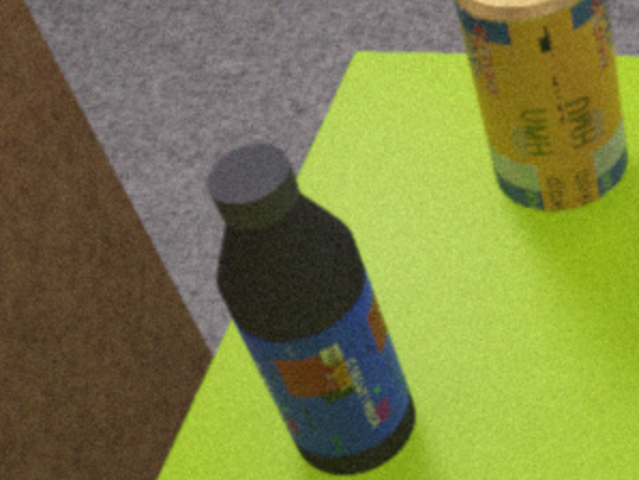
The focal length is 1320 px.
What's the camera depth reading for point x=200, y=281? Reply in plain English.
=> Close to 1.878 m.
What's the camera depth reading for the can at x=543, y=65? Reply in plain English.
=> Close to 0.558 m.
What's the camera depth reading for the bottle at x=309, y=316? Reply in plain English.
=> Close to 0.483 m.
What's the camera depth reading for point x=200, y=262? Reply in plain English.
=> Close to 1.905 m.
